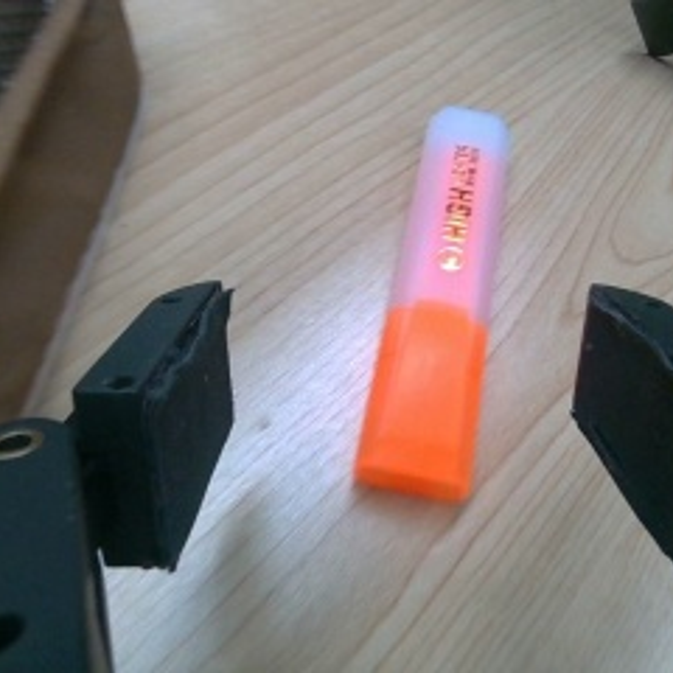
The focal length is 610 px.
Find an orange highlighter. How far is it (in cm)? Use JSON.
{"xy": [413, 458], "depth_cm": 12.2}
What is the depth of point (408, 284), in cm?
14.8
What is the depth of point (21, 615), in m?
0.050
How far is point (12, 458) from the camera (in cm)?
6.8
